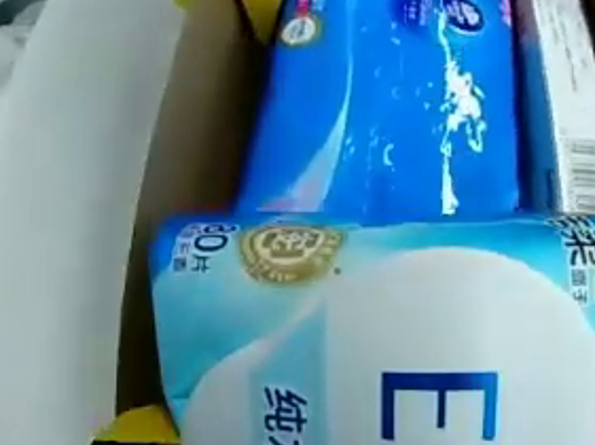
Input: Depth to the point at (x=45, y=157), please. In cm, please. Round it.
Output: 22 cm
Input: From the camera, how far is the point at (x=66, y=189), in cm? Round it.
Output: 21 cm
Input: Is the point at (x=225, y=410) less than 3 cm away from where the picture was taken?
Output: no
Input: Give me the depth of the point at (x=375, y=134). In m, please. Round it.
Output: 0.14 m
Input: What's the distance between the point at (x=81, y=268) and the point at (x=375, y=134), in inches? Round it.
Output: 6 in
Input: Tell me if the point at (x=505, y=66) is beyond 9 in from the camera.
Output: no
